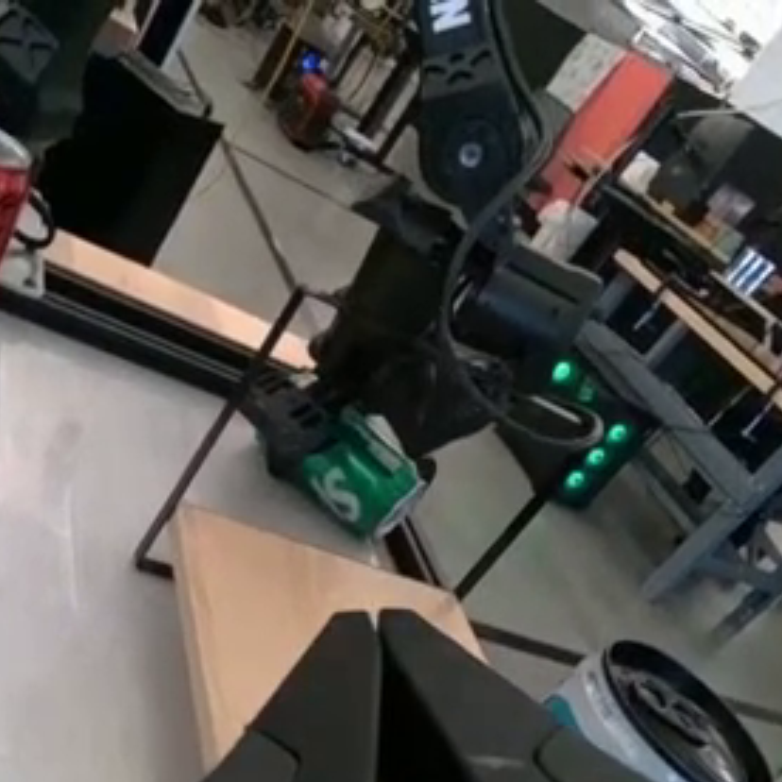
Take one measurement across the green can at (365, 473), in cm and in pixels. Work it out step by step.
Actual size: about 6.3 cm
Opposite edges: (333, 512), (390, 445)
Size in pixels = sqrt((390 - 333)^2 + (512 - 445)^2) = 88 px
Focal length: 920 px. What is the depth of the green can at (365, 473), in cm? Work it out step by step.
Distance from the camera = focal length * actual size / size in pixels = 920 * 6.3 / 88 = 65.9 cm
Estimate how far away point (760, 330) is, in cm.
347.2
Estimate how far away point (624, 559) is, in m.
3.491
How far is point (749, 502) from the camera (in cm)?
313.7
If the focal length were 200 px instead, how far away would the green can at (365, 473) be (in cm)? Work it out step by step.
Distance from the camera = focal length * actual size / size in pixels = 200 * 6.3 / 88 = 14.3 cm
